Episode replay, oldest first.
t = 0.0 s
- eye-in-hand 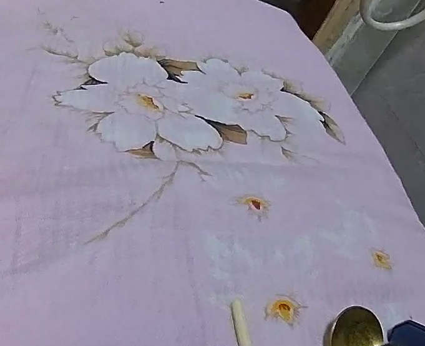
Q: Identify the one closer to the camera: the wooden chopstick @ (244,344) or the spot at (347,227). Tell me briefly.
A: Closer: the wooden chopstick @ (244,344)
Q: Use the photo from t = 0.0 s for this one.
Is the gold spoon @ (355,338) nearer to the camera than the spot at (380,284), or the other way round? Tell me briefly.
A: The gold spoon @ (355,338), by the look of it.
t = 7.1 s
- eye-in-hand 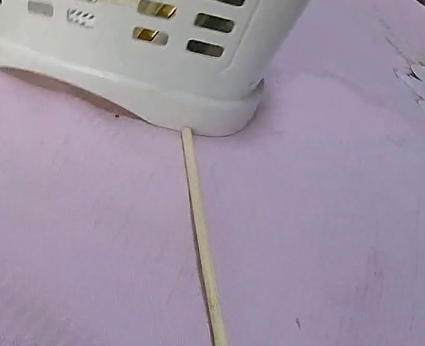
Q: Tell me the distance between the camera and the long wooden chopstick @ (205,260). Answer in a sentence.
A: The depth is 14.1 cm.
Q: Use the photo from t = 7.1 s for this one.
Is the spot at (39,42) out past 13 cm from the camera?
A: Yes
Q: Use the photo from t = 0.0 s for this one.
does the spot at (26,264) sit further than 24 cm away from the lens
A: No
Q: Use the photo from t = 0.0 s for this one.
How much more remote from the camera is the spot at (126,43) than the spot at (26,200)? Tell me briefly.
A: Just about 12.0 cm.
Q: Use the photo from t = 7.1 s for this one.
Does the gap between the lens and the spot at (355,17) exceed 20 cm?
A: Yes
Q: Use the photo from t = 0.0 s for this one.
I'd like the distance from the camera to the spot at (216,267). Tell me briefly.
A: 14.5 cm, roughly.
